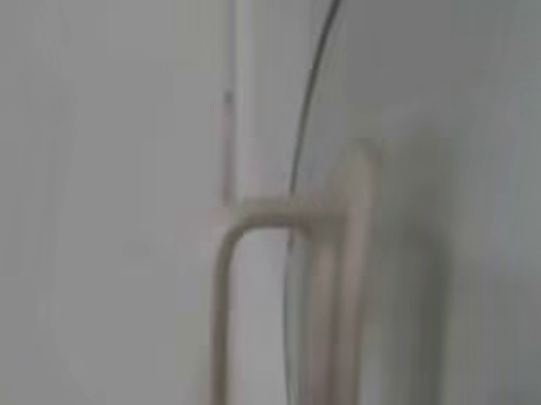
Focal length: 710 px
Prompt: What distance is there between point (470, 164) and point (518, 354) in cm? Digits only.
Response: 5.3

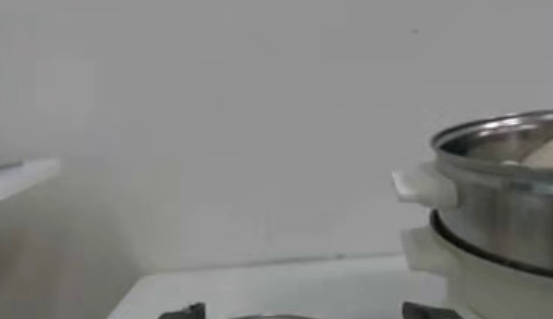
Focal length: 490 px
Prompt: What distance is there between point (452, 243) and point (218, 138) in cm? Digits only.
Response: 42.2

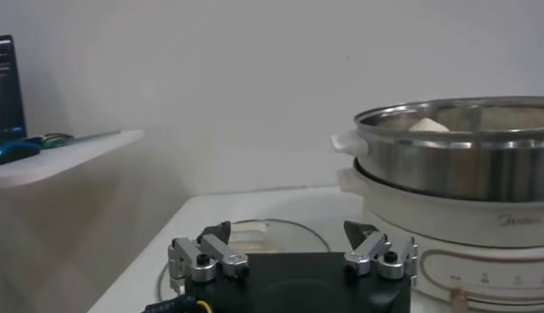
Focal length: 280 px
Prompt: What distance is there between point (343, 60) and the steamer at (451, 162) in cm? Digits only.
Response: 44.8

